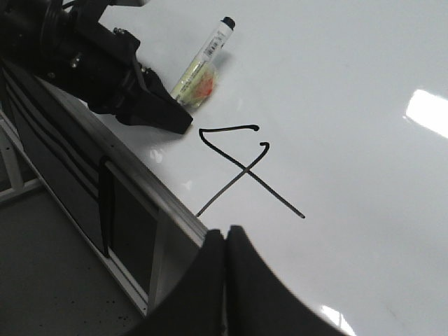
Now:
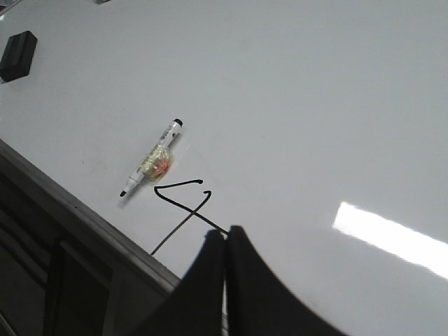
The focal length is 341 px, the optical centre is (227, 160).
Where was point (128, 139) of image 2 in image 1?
[166, 58]
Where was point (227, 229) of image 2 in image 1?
[288, 198]
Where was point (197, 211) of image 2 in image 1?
[251, 169]
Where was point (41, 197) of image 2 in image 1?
[75, 125]
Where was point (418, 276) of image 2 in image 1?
out of view
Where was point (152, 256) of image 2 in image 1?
[198, 218]
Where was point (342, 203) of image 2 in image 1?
out of view
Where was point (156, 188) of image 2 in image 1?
[201, 131]
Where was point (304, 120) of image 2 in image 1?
[414, 43]
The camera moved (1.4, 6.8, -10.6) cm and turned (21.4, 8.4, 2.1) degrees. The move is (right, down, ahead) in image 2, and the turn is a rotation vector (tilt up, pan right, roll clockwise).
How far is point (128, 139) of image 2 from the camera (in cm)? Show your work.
Same point in image 1: (166, 58)
Lens distortion: small
With the camera's turn undone = (166, 58) rotated by (-21.4, -8.4, -2.1) degrees = (114, 190)
Disparity in y = 190 - 139 = 51 px
Pixels from centre = 190 - 160 = 30 px
Depth = (focal length * move down - pixels from centre * move ahead) / disparity = (341 * 6.8 - 30 * (-10.6)) / 51 = (2318.8 - (-318)) / 51 = 2636.8 / 51 = 51.7 cm
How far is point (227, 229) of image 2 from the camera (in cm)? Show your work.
Same point in image 1: (288, 198)
Lens distortion: small
With the camera's turn undone = (288, 198) rotated by (-21.4, -8.4, -2.1) degrees = (245, 336)
Disparity in y = 336 - 229 = 107 px
Pixels from centre = 336 - 160 = 176 px
Depth = (focal length * move down - pixels from centre * move ahead) / disparity = (341 * 6.8 - 176 * (-10.6)) / 107 = (2318.8 - (-1865.6)) / 107 = 4184.4 / 107 = 39.1 cm
